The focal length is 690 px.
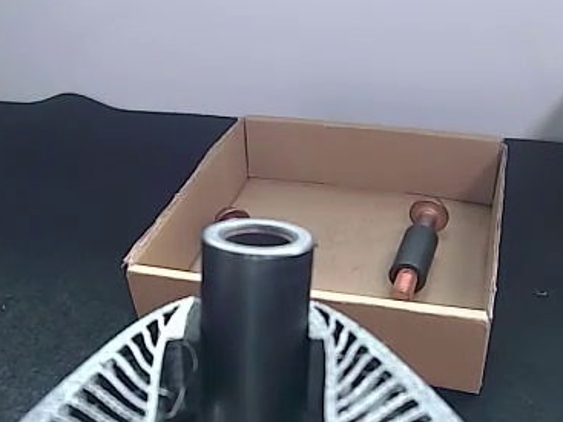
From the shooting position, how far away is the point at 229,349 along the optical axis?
0.113 metres

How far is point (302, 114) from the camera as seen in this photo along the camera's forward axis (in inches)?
20.52

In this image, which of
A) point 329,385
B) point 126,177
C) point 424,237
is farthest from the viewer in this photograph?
point 126,177

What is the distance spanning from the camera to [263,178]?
1.454ft

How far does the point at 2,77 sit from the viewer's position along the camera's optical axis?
571 millimetres

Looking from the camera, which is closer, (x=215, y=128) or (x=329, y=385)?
(x=329, y=385)

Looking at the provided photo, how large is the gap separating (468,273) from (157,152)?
0.823 feet

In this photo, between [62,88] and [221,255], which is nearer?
[221,255]

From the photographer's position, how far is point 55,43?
541 millimetres

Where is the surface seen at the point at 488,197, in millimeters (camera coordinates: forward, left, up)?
(400, -118, 8)

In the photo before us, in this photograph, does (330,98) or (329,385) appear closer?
(329,385)

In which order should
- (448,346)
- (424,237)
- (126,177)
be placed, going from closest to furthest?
(448,346), (424,237), (126,177)

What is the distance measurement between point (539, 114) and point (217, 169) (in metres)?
0.228

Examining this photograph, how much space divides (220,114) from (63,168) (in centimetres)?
12.4

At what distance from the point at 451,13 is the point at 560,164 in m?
0.120

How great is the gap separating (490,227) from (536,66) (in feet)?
0.467

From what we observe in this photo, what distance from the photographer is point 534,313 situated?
326 mm

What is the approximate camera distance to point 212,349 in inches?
4.52

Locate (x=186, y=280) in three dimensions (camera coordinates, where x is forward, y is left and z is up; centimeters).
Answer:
(30.0, 4.1, -3.0)

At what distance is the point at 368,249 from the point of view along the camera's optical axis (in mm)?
378

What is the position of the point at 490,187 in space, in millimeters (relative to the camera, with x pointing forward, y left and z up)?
(398, -118, 13)

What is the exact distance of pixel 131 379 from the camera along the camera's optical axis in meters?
0.104
